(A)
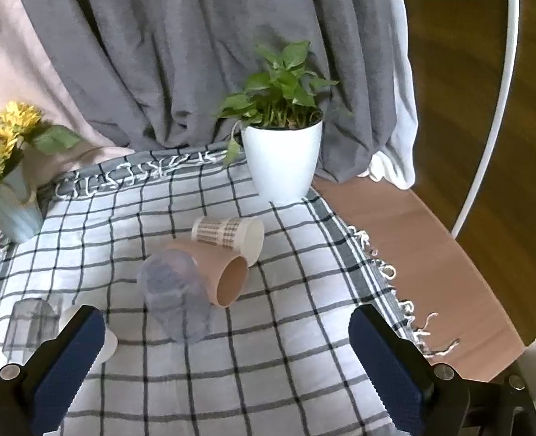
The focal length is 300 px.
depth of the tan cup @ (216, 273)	35.8 cm.
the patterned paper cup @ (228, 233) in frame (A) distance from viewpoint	42.3 cm.
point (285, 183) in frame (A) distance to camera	53.0 cm.
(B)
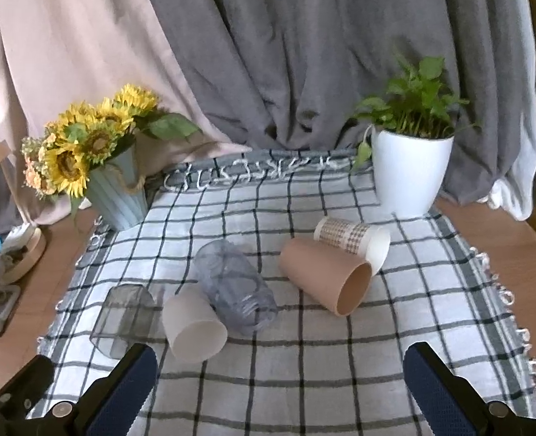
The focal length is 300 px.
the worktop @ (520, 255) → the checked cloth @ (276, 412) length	47.0 cm.
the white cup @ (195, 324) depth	30.2 cm.
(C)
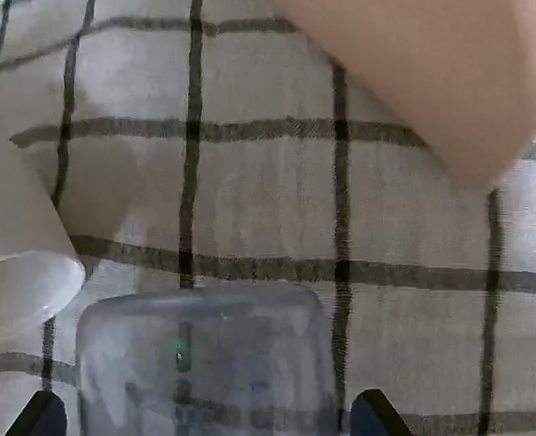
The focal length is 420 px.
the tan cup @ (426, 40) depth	10.4 cm.
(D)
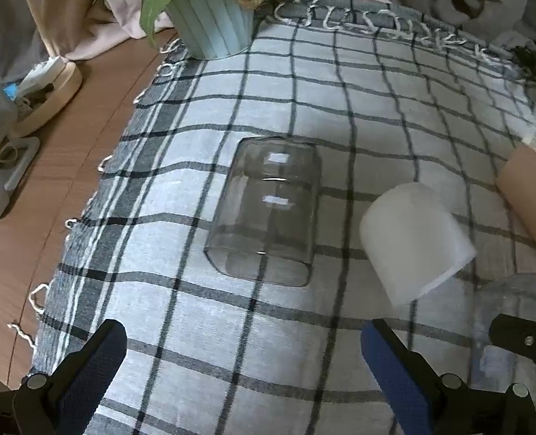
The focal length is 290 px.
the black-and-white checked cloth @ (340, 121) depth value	27.6 cm.
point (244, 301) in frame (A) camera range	40.7 cm.
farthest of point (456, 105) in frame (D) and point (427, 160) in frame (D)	Point (456, 105) in frame (D).
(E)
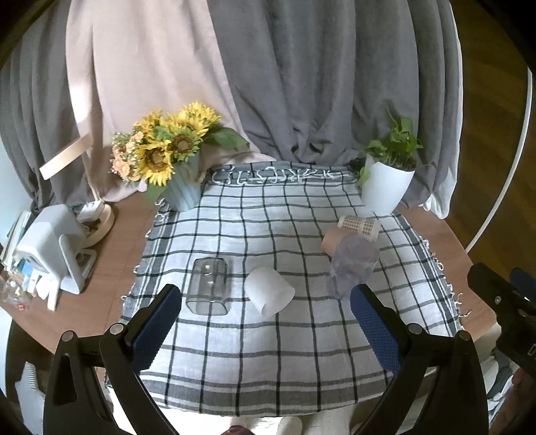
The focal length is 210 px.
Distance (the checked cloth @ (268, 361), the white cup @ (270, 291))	11.8 cm.
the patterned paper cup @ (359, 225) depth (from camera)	41.0 cm.
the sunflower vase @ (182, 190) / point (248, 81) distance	33.5 cm.
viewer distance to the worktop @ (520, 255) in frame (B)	38.4 cm.
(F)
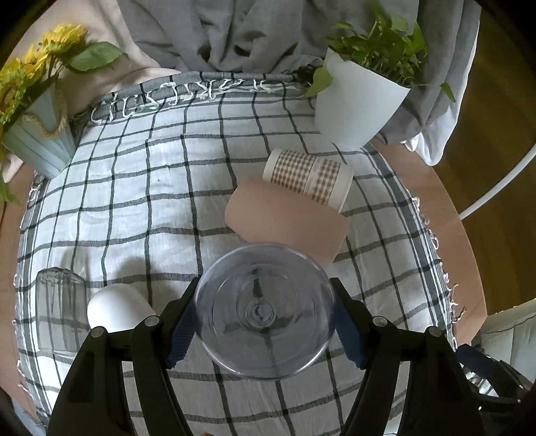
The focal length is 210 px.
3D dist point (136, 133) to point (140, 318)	30.7 cm.
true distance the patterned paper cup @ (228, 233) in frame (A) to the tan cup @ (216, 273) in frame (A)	8.0 cm.
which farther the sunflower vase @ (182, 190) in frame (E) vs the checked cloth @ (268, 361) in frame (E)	The sunflower vase.
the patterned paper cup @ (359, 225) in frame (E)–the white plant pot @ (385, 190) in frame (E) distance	14.9 cm.
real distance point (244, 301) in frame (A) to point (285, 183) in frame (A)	22.2 cm.
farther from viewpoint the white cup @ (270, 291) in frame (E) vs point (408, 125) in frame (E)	Point (408, 125) in frame (E).
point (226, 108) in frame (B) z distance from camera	63.8 cm.
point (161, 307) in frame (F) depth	18.2 cm.
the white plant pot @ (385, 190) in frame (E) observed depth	46.3 cm.
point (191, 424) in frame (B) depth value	26.4 cm.
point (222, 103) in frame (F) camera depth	33.1 cm.
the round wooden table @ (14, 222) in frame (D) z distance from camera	25.7 cm.
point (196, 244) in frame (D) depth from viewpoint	22.1 cm.
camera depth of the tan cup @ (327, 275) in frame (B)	33.5 cm.
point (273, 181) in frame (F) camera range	22.3 cm.
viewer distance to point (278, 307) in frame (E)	33.6 cm.
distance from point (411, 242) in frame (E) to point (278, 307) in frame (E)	38.5 cm.
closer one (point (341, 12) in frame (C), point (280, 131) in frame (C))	Point (341, 12) in frame (C).
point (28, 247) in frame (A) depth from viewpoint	47.8 cm.
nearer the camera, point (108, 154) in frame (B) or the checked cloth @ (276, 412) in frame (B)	The checked cloth @ (276, 412) in frame (B).
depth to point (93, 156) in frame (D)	29.0 cm.
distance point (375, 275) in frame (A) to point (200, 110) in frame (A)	43.1 cm.
